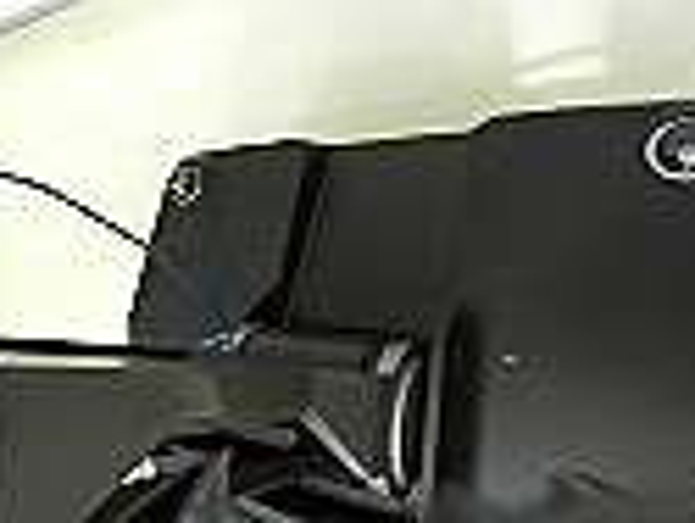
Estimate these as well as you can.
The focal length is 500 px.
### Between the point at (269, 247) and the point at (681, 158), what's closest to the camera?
point at (681, 158)

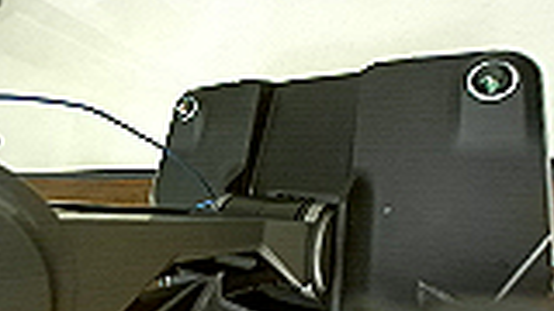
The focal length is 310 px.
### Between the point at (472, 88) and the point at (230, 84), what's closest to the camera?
point at (472, 88)

